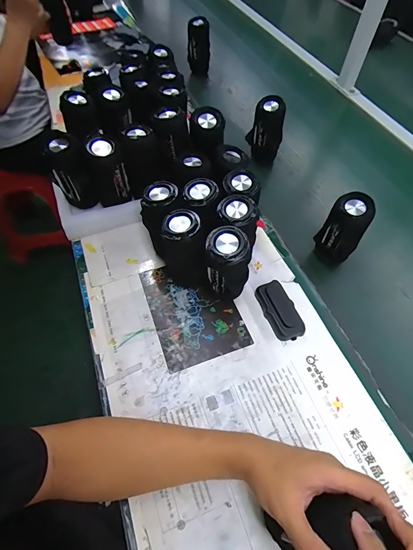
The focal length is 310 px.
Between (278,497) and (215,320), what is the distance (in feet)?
0.921

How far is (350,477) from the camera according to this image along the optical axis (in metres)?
0.298

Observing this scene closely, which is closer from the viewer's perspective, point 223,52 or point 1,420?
point 223,52

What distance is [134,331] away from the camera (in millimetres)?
519

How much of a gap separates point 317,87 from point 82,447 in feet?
4.282

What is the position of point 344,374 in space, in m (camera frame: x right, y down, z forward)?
(0.218, 0.157, 0.484)

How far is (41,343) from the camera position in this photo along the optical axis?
1310 millimetres

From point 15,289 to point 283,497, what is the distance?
125.7cm

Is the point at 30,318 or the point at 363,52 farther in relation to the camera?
the point at 30,318

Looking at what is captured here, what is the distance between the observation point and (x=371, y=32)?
899 millimetres

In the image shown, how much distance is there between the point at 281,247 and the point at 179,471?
1.394 ft

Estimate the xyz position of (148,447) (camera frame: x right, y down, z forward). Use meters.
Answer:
(-0.070, 0.206, 0.367)

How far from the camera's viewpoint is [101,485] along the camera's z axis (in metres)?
0.364

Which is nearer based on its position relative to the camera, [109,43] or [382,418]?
[382,418]

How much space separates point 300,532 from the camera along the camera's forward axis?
0.272 m

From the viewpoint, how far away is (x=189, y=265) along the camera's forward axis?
0.520 meters

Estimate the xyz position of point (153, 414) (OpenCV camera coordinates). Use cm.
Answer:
(-7.7, 20.4, 45.0)

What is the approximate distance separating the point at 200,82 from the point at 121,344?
39.46 inches

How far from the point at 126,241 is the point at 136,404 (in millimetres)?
317

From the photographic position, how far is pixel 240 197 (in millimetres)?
493

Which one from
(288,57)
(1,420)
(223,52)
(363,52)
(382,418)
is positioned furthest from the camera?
(1,420)

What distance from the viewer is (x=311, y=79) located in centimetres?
114.4

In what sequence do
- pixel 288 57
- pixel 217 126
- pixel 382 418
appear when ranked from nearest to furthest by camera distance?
pixel 382 418, pixel 217 126, pixel 288 57
